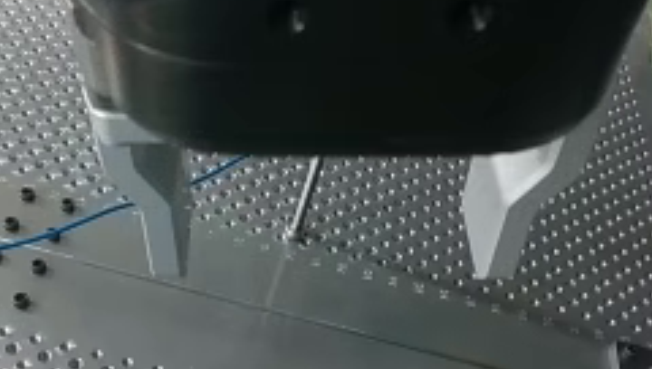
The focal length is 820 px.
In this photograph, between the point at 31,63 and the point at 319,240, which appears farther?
the point at 31,63

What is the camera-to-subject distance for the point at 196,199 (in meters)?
0.627

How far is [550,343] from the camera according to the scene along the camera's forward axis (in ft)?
2.017

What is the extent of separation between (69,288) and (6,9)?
31.8 centimetres

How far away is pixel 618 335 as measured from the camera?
2.090ft

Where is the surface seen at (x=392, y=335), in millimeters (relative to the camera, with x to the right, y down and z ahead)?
(47, 107, 584)

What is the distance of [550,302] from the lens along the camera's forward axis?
0.643 meters

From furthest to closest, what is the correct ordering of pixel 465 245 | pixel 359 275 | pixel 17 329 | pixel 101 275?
pixel 465 245 > pixel 359 275 > pixel 101 275 > pixel 17 329

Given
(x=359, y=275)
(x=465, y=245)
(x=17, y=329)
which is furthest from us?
(x=465, y=245)

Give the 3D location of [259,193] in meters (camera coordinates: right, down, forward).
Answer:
(-0.053, 0.007, 0.650)

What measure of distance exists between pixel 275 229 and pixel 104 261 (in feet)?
0.437

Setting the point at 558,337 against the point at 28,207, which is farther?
the point at 558,337

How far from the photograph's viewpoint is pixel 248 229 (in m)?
0.621

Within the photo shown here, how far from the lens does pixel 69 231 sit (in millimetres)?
576

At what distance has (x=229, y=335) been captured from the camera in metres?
0.549

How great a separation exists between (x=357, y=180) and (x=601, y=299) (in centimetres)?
21.3

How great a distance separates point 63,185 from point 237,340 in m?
0.181

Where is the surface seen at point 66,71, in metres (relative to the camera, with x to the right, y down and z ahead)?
(-0.220, -0.096, 0.694)

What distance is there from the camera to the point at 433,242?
2.159ft

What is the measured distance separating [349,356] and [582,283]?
0.717 feet

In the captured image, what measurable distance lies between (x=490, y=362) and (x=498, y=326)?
3.4cm

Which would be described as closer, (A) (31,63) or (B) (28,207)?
(B) (28,207)

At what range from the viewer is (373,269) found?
0.622 metres
